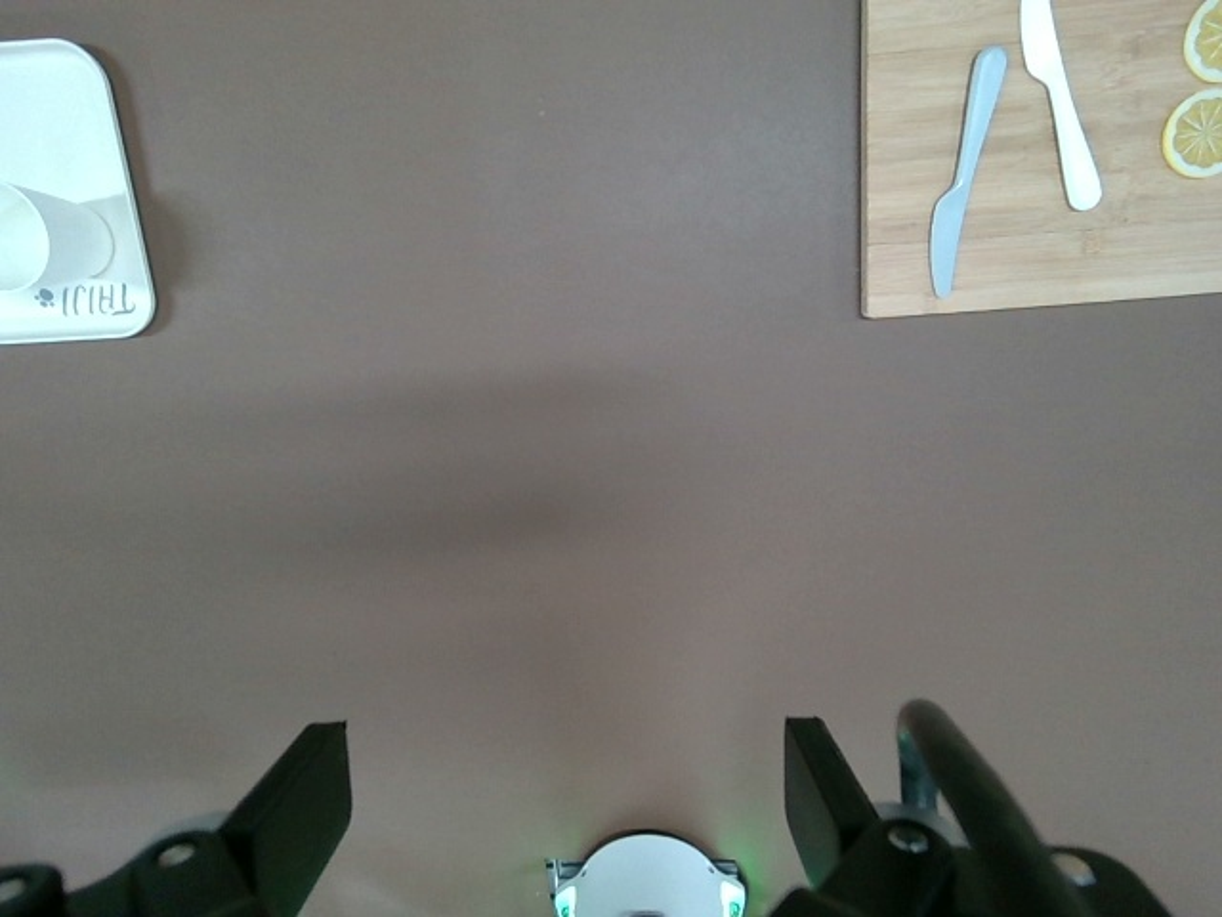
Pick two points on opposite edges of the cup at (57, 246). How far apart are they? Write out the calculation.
Actual size ~ 6.1 cm
Edges: (57, 199), (57, 283)
Size in the image = 283 - 199 = 84 px
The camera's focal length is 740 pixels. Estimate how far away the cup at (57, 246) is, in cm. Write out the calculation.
Distance = focal length * actual size / size in the image = 740 * 6.1 / 84 = 53.7 cm
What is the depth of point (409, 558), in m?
0.66
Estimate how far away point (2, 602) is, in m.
0.69
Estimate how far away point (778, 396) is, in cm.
60.9
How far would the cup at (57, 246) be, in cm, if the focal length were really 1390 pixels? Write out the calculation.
Distance = focal length * actual size / size in the image = 1390 * 6.1 / 84 = 100.9 cm
